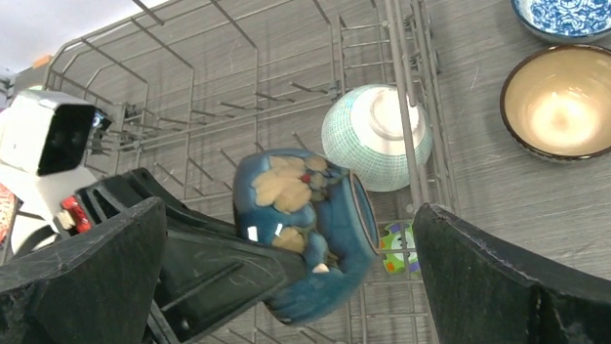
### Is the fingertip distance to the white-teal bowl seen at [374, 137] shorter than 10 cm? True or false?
false

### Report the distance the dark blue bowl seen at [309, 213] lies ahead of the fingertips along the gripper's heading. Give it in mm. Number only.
55

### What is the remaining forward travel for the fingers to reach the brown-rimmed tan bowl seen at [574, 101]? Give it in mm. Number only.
223

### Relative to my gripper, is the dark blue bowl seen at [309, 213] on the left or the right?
right

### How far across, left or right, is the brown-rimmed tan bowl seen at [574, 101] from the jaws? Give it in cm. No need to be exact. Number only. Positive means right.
+27

